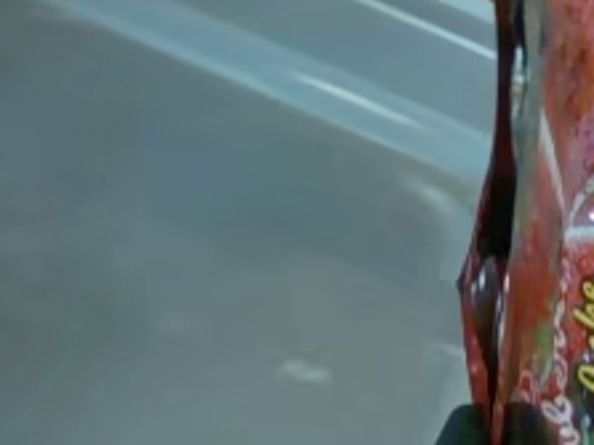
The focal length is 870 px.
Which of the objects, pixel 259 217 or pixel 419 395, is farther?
pixel 259 217

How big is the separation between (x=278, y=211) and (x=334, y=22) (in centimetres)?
6.9

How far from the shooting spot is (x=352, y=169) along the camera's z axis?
1.024ft

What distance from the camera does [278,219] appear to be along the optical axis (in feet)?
1.016

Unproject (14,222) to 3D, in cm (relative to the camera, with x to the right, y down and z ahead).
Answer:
(-9.2, -0.1, 32.4)

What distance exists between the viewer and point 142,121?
1.080 feet

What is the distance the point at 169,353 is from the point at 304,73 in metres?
0.108

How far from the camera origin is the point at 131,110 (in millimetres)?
331

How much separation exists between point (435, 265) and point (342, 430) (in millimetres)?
61

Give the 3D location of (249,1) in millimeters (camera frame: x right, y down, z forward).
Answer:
(-16, -79, 315)

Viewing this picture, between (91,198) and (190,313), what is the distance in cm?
5.6

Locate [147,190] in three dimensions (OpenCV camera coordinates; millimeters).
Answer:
(-49, -12, 320)

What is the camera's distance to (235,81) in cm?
32.9

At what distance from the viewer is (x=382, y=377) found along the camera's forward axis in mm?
286

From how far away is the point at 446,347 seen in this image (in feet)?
0.943

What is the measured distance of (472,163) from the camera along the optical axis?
30.4cm

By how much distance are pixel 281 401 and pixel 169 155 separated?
96 mm

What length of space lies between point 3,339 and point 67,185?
0.178 ft

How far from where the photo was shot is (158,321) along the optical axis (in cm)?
30.4
